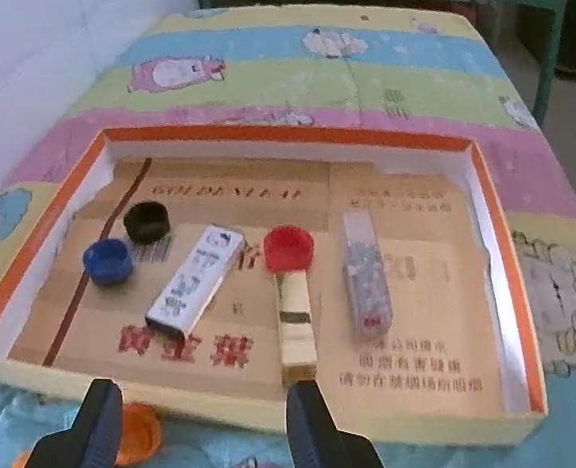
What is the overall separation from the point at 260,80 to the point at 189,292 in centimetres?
31.3

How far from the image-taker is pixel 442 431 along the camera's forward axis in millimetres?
204

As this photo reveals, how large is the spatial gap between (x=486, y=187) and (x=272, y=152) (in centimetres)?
16.5

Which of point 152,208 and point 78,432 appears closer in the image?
point 78,432

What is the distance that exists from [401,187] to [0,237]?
1.018ft

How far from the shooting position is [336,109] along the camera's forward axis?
1.498 ft

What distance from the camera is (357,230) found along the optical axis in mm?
294

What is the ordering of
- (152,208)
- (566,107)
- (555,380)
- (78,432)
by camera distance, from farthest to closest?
(566,107)
(152,208)
(555,380)
(78,432)

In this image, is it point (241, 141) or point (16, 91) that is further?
point (16, 91)

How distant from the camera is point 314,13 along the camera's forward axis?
694 mm

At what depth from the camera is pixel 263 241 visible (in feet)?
1.021

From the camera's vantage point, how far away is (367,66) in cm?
53.9

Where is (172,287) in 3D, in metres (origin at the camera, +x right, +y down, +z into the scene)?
(-0.066, 0.030, 0.274)

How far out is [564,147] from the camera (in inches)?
55.42

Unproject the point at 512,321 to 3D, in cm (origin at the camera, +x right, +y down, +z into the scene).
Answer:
(12.6, 4.6, 25.0)

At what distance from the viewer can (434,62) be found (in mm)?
552

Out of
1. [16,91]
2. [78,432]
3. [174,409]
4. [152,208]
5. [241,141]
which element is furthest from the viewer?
[16,91]

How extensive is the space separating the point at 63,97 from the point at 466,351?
482mm

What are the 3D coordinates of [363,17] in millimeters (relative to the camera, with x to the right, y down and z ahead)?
(122, -323, 681)

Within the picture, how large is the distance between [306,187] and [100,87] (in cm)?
31.9

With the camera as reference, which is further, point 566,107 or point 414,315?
point 566,107

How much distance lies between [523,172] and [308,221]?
0.660ft

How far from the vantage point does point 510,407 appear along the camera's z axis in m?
0.225
